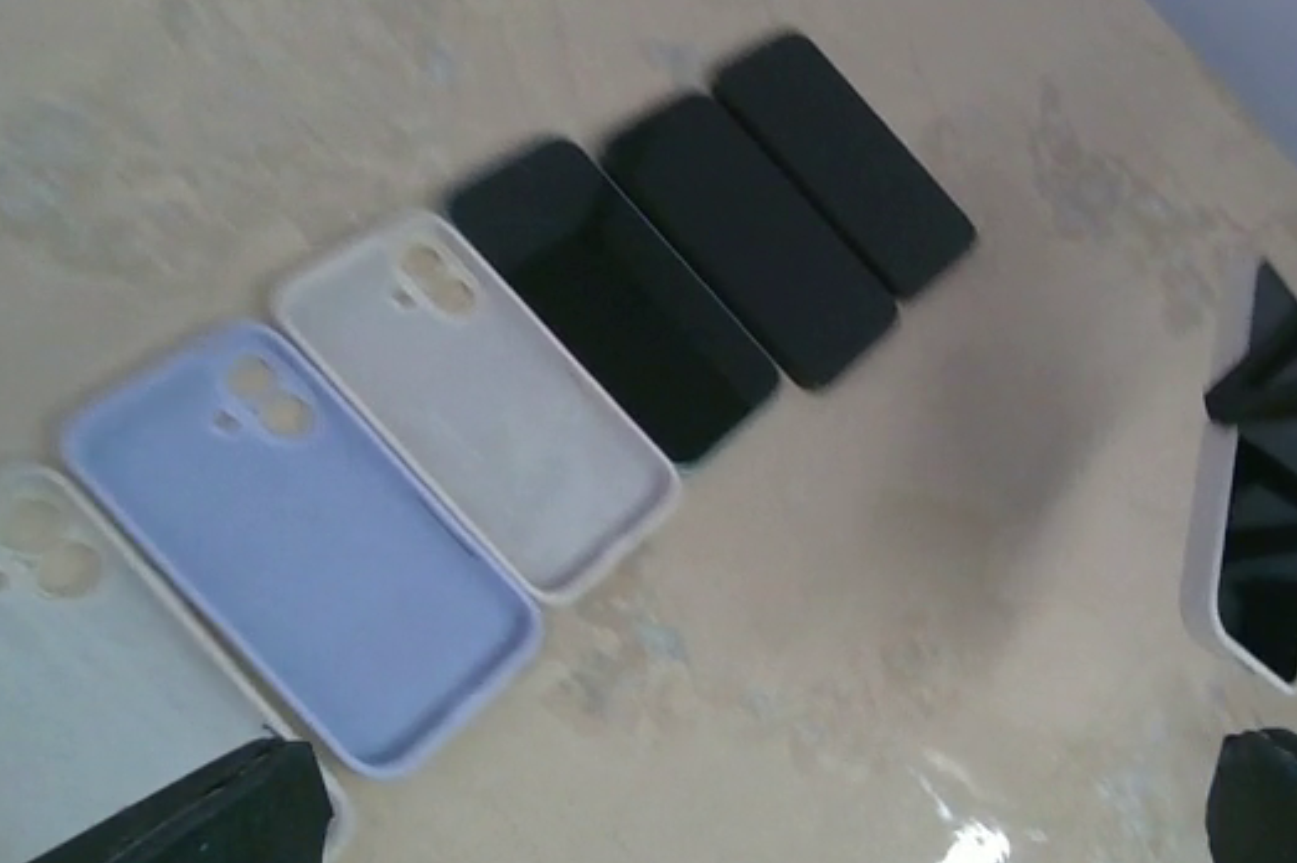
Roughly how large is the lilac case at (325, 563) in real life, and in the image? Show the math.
Actual span ≈ 15.4 cm
Edge pixels: (146, 372), (469, 716)
Span in the image = √((469 − 146)² + (716 − 372)²) = 472 px
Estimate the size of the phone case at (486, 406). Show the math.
Actual span ≈ 15.4 cm
Edge pixels: (341, 249), (624, 555)
Span in the image = √((624 − 341)² + (555 − 249)²) = 417 px
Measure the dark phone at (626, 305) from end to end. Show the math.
Actual span ≈ 14.2 cm
Edge pixels: (499, 167), (736, 424)
Span in the image = √((736 − 499)² + (424 − 167)²) = 350 px
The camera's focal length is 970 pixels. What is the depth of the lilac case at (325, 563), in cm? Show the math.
Depth = focal length × actual span / span in the image = 970 × 15.4 / 472 = 31.6 cm
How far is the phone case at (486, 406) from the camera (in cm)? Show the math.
Depth = focal length × actual span / span in the image = 970 × 15.4 / 417 = 35.8 cm
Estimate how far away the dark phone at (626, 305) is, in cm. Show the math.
Depth = focal length × actual span / span in the image = 970 × 14.2 / 350 = 39.4 cm
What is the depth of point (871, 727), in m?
0.38
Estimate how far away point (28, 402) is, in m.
0.30
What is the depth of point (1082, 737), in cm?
41.4
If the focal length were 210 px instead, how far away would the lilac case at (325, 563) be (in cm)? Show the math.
Depth = focal length × actual span / span in the image = 210 × 15.4 / 472 = 6.9 cm
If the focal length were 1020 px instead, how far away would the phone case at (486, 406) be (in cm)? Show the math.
Depth = focal length × actual span / span in the image = 1020 × 15.4 / 417 = 37.7 cm
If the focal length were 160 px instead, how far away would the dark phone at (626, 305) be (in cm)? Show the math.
Depth = focal length × actual span / span in the image = 160 × 14.2 / 350 = 6.5 cm
